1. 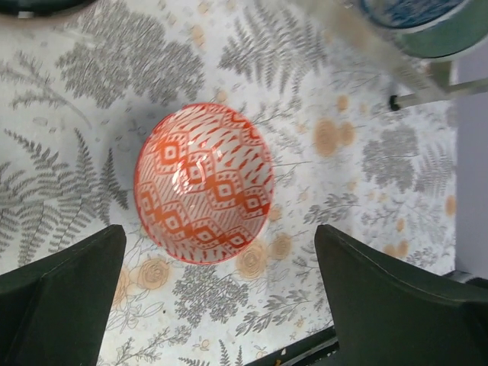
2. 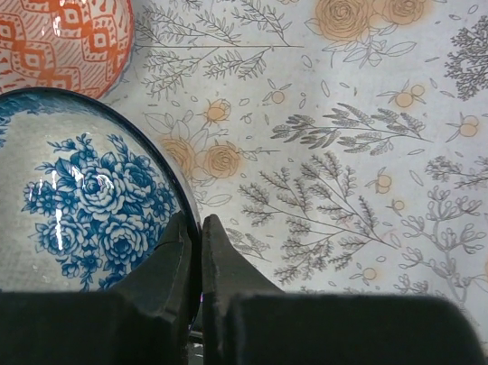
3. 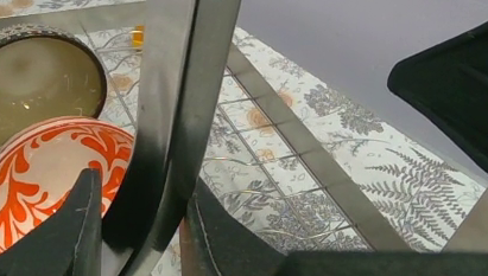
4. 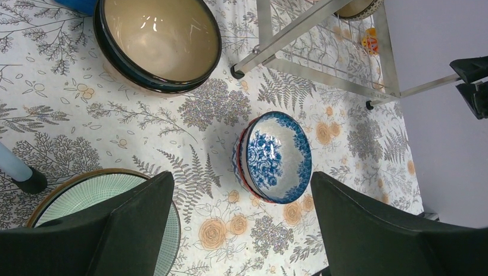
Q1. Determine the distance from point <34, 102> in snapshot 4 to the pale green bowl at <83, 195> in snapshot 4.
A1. approx 12.5 centimeters

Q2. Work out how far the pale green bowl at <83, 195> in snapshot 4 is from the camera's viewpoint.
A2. About 20.2 centimeters.

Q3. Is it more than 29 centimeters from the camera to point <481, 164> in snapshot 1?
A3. Yes

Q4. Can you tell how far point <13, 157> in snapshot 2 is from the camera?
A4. Maybe 15.8 centimeters.

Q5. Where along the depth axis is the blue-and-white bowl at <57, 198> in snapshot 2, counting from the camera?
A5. Its depth is about 17.5 centimeters.

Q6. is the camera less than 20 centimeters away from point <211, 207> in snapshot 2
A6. No

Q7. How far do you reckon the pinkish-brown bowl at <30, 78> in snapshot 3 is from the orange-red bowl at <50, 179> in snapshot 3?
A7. approx 11.1 centimeters

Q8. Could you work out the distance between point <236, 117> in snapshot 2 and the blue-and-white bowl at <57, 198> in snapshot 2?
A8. Looks like 16.2 centimeters.

